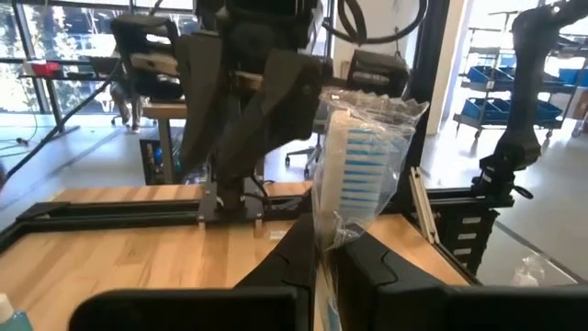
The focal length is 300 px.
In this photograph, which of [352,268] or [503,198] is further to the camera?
[503,198]

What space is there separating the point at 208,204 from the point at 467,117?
4.245m

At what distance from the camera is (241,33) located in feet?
0.608

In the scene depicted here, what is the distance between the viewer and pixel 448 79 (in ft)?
12.657

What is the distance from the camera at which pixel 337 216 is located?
8.4cm

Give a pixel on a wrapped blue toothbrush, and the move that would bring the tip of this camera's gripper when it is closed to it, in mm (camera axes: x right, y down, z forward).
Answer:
(357, 170), offset (7, -18, -28)

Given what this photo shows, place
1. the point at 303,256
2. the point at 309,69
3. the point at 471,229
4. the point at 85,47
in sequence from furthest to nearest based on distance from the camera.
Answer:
the point at 85,47
the point at 471,229
the point at 309,69
the point at 303,256

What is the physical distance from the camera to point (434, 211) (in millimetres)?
646

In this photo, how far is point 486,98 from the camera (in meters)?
3.713

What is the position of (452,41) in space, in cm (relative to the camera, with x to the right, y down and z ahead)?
(191.6, -154.7, 360.8)

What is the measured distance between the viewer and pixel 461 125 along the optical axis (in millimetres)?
4173

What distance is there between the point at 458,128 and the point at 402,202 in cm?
423.4

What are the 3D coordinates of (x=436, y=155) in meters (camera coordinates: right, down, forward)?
(1.628, -0.144, 3.424)

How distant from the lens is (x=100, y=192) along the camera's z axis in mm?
660

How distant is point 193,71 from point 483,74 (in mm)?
4465

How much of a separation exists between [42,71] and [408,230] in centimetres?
419.8

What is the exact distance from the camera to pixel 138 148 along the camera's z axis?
129.48 inches

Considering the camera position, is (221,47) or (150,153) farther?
(150,153)
